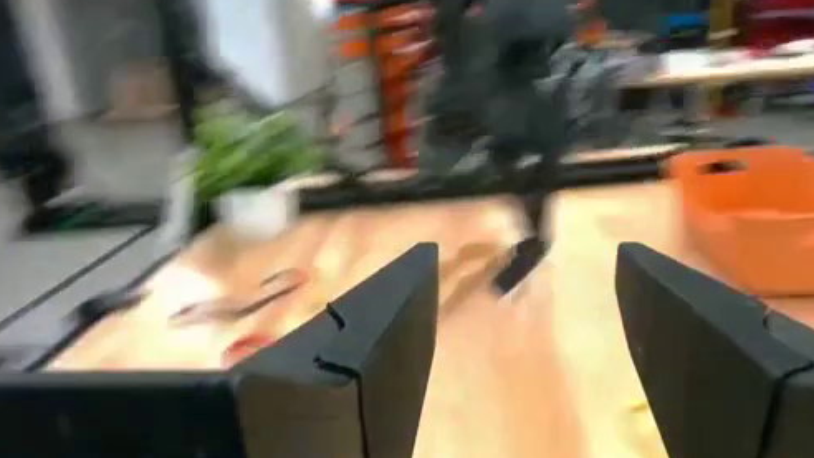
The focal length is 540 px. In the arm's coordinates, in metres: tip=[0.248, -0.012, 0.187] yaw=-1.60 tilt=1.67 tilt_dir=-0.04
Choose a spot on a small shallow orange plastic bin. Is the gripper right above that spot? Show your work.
Small shallow orange plastic bin: pixel (793, 219)
Where the gripper would land: below the image
Gap right in the image: about 0.225 m
Gap up in the image: about 0.286 m
Image right, in the arm's axes = (cos(yaw), sin(yaw)) = (cos(-1.60), sin(-1.60)) = (-0.029, -1.000)
Image up, in the arm's axes = (-sin(yaw), cos(yaw)) = (1.000, -0.029)
Move = gap right * image right + gap up * image up = 0.225 * (-0.029, -1.000) + 0.286 * (1.000, -0.029) = (0.279, -0.233) m
Target = tip + move = (0.248, -0.012) + (0.279, -0.233) = (0.527, -0.245) m
Length of the move = sqrt(0.279^2 + (-0.233)^2) = 0.363 m
Lined up (within 0.02 m)? 0.363 >= 0.02, so no
